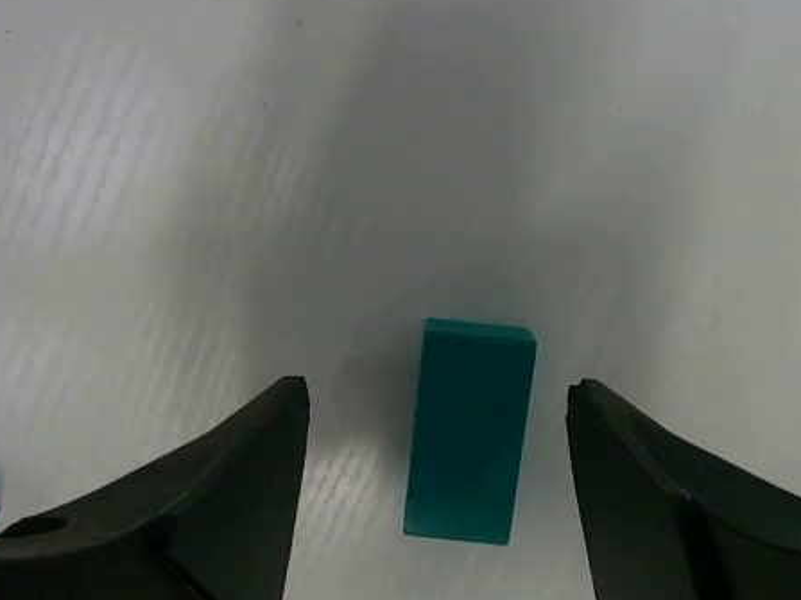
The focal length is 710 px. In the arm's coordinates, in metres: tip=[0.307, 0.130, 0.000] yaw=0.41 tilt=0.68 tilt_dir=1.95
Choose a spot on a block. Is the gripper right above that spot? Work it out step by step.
Block: at (477, 368)
Going straight down, the gripper lands at: (435, 393)
Gap right in the picture ~ 0.009 m
Gap up in the picture ~ 0.006 m
Picture right, in the arm's axes = (cos(yaw), sin(yaw)) = (cos(0.41), sin(0.41)) = (0.917, 0.399)
Picture up, in the arm's axes = (-sin(yaw), cos(yaw)) = (-0.399, 0.917)
Move = gap right * picture right + gap up * picture up = 0.009 * (0.917, 0.399) + 0.006 * (-0.399, 0.917) = (0.006, 0.009) m
New position = tip + move = (0.307, 0.130) + (0.006, 0.009) = (0.313, 0.139) m
Distance to move = sqrt(0.006**2 + 0.009**2) = 0.011 m
Lined up (within 0.02 m)? 0.011 < 0.02, so yes
